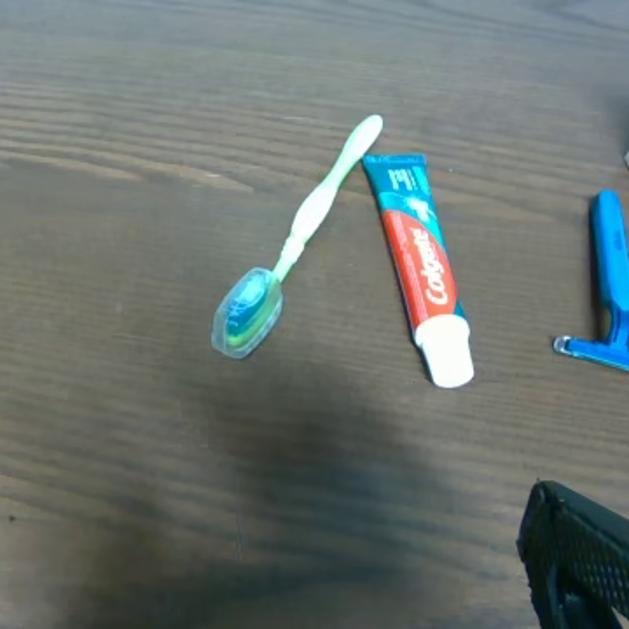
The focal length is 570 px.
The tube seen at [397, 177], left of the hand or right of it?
I'm going with right.

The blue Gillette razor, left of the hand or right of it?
I'm going with right.

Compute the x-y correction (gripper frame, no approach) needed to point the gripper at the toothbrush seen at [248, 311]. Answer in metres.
It's 0.004 meters to the right and 0.029 meters down.

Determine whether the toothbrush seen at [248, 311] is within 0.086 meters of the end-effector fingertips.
no

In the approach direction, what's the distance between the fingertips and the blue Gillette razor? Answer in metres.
Roughly 0.134 meters ahead of the tips.

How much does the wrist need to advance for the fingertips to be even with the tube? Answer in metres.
0.225 meters.

